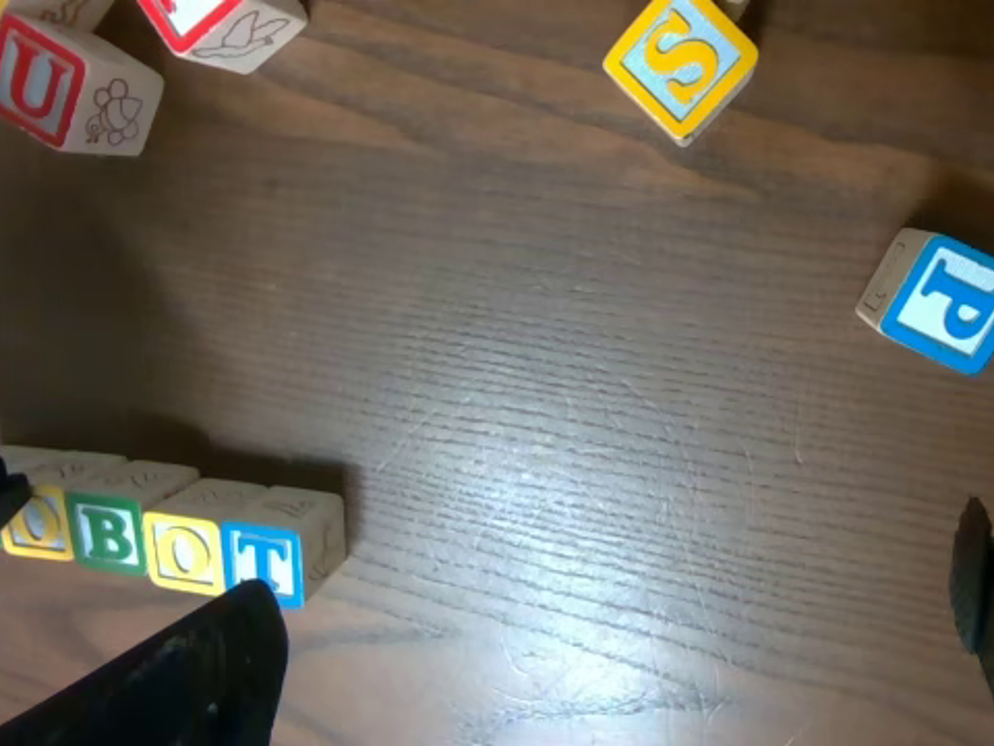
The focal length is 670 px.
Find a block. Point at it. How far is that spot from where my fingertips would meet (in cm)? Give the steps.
Where the fingertips would meet: pixel (599, 617), depth: about 9.5 cm
Block: pixel (945, 297), depth: about 17.6 cm
Ahead = object depth - fingertip depth = 17.6 - 9.5 = 8.1 cm
Right of the fingertips: about 9.1 cm
Down from the fingertips: about -5.4 cm
Straight-line distance = sqrt(ahead^2 + right^2 + down^2) = sqrt(8.1^2 + 9.1^2 + (-5.4)^2) = 13.3 cm
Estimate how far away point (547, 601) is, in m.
0.252
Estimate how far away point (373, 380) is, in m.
0.239
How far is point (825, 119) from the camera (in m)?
0.197
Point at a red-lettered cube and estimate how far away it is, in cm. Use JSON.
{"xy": [71, 90], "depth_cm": 19.6}
